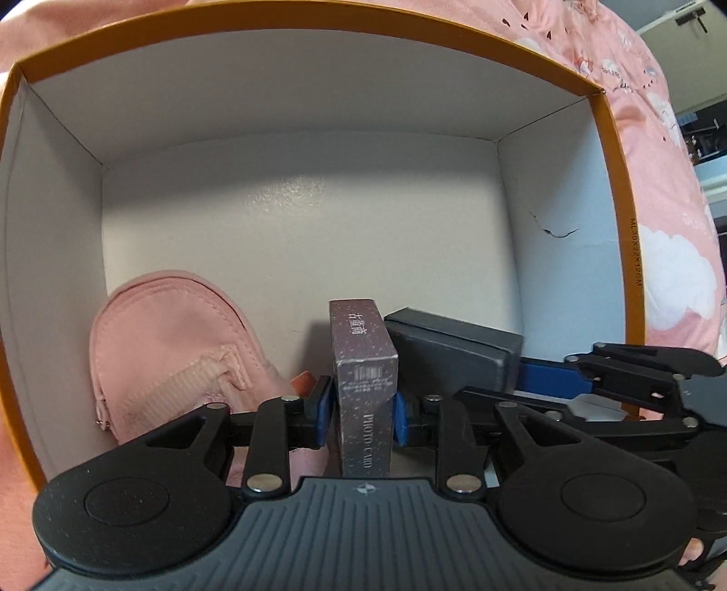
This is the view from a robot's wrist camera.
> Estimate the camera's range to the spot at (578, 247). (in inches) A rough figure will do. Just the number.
8
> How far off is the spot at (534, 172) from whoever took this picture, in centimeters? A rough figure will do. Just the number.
22
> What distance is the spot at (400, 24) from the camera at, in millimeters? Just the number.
100
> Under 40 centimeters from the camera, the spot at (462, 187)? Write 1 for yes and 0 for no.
1
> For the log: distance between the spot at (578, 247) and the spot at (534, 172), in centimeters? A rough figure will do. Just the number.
7
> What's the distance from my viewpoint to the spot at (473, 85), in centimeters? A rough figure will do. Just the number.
15
